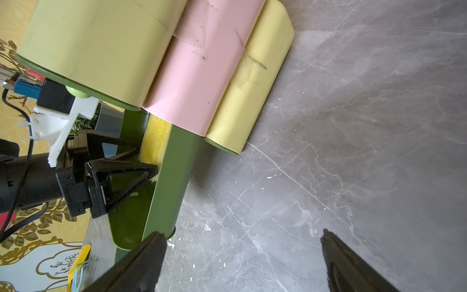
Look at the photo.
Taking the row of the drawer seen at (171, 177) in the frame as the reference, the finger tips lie below it.
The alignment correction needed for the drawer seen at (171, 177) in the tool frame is 0.075 metres left and 0.020 metres down.
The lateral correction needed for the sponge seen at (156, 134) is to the left.
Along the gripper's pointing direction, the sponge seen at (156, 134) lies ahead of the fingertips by 0.175 metres.
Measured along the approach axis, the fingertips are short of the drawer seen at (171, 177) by 0.084 metres.
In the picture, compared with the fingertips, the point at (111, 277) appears lower.
